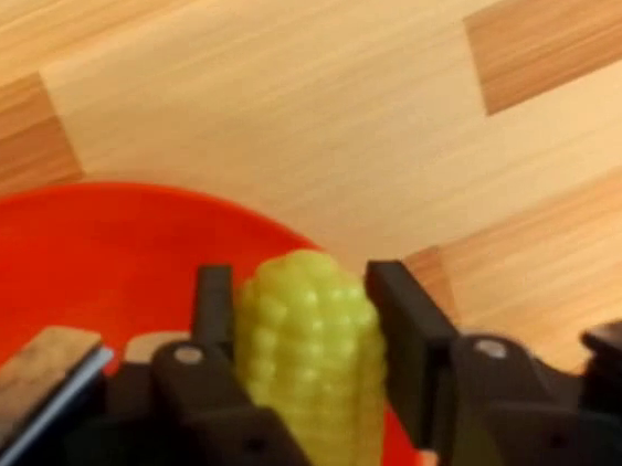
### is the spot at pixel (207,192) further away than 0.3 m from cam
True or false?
false

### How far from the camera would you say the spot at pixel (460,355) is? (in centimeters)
around 13.1 cm

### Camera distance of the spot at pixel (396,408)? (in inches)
around 5.7 in

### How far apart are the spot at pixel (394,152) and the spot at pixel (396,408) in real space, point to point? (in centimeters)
around 10.1 cm

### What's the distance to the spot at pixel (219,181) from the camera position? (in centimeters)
around 21.7 cm

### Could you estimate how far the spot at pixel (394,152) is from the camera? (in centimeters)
around 23.0 cm

